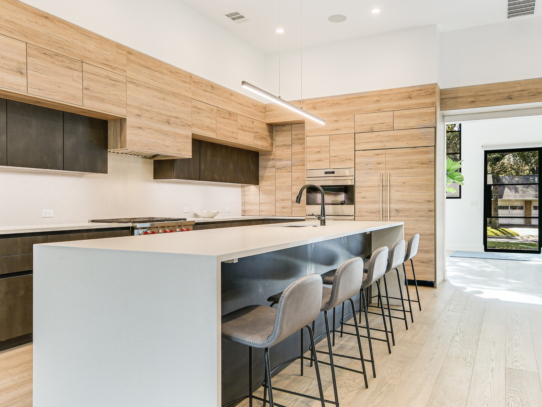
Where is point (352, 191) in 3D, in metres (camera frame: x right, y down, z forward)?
(1.17, -0.16, 5.70)

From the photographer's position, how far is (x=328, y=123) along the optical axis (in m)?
5.82

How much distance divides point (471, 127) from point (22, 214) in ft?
28.3

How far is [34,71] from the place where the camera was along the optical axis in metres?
3.28

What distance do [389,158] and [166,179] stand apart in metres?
2.93

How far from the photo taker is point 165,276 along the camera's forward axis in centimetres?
158

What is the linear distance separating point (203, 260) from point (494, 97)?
16.4ft

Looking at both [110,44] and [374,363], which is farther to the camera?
[110,44]

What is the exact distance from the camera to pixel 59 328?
189cm

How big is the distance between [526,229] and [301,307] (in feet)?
27.9

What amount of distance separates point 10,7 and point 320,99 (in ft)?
12.7

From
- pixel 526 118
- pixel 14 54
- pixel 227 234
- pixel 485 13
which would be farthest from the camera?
pixel 526 118

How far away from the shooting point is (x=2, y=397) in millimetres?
2340

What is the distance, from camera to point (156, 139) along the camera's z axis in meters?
4.37

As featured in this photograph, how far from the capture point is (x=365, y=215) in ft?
18.4

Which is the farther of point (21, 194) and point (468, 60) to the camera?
point (468, 60)

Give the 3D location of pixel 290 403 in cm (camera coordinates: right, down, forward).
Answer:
(11, 108, 219)

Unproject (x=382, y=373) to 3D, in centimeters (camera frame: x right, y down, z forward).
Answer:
(72, 108, 255)

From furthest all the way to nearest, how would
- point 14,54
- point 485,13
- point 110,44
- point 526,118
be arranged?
point 526,118, point 485,13, point 110,44, point 14,54

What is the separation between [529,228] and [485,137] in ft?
7.00

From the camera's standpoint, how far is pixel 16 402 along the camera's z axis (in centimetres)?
229

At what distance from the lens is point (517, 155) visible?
27.7ft
